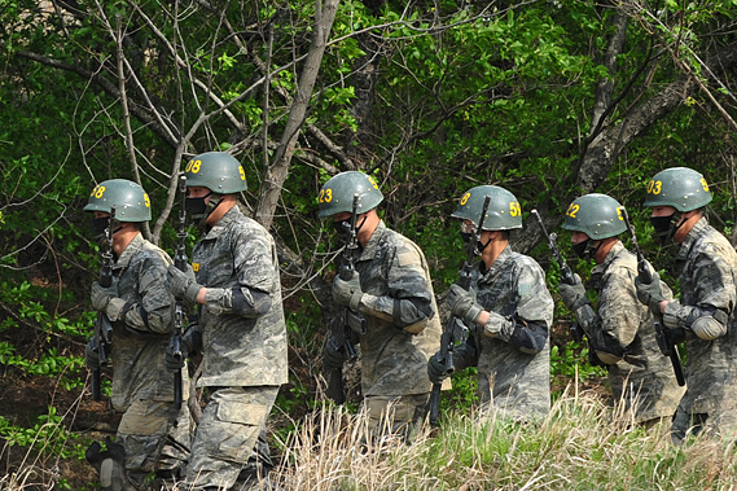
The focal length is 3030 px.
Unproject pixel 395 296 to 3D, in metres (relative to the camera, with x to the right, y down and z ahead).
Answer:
(0.15, 0.28, 17.00)

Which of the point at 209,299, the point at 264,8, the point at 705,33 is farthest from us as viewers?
the point at 705,33

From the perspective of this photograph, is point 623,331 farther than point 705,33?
No

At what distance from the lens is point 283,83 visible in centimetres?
2286

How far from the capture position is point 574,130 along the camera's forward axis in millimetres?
29718

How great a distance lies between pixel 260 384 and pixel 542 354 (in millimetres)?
1689

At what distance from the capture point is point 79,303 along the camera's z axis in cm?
3088

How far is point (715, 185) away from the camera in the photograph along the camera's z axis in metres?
27.5

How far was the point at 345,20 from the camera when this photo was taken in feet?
78.0

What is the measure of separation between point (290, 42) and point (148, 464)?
8360 mm

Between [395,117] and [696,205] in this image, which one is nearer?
[696,205]

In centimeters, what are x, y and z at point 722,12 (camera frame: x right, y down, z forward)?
(277, -183, 2390)

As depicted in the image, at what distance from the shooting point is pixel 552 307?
55.2 feet

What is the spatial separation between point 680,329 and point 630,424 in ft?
4.42

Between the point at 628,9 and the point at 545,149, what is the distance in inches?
229

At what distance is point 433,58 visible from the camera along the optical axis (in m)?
26.7

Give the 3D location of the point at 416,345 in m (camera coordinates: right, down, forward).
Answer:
(0.28, 0.57, 17.51)

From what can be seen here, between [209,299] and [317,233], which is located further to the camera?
[317,233]

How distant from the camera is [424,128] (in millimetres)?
28394

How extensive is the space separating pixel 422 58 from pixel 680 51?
11.9ft

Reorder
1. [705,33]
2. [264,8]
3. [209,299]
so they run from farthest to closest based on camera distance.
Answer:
[705,33], [264,8], [209,299]

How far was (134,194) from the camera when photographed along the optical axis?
687 inches

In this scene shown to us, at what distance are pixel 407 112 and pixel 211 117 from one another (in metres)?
4.94
